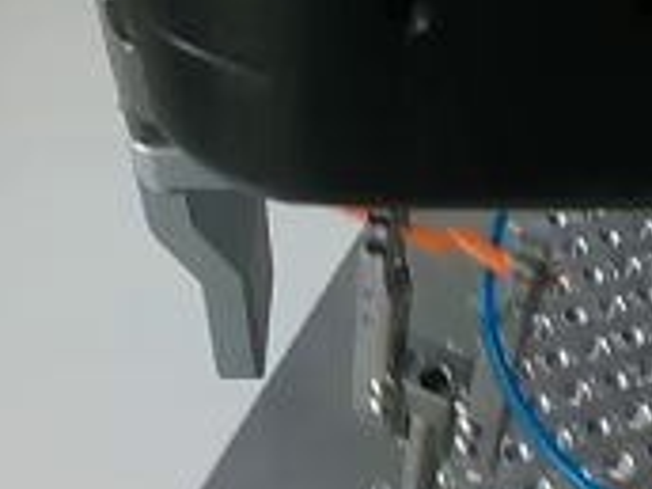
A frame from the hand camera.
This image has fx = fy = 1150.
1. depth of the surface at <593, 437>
35.5 centimetres
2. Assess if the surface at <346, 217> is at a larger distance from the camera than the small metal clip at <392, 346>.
yes
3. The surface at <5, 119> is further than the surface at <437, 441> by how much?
23.0 centimetres
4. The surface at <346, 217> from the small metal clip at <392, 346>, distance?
20.6 centimetres
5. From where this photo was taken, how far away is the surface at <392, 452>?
35.2 centimetres
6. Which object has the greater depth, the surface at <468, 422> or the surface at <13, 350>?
the surface at <13, 350>
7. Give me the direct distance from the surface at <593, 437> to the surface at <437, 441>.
14.3 centimetres
